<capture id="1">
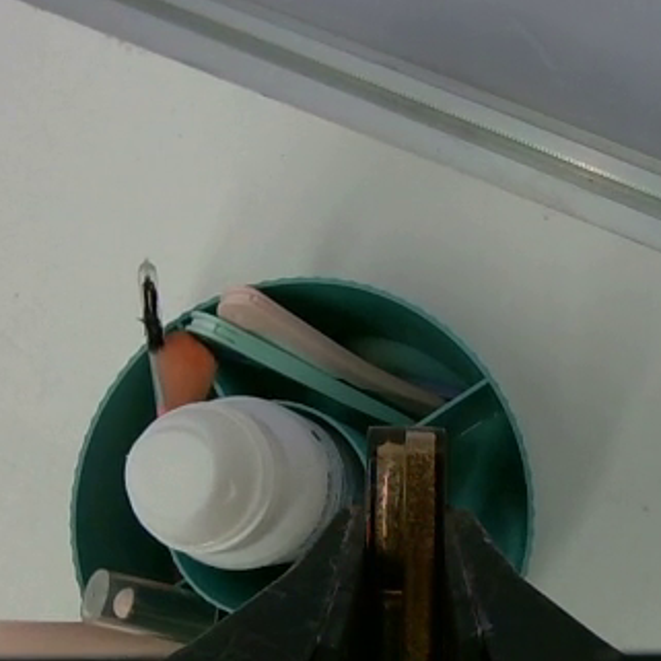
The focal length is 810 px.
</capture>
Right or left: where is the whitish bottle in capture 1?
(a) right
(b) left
b
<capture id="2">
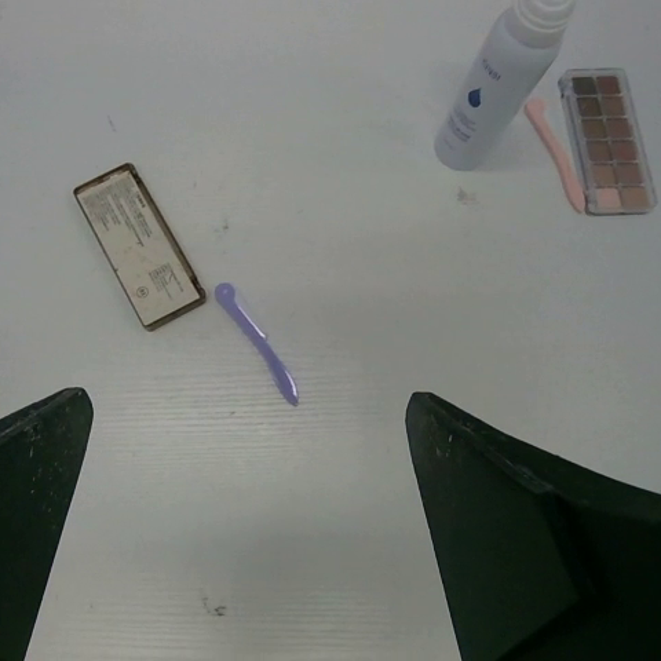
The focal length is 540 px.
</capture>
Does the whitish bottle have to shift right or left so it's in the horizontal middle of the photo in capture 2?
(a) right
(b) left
b
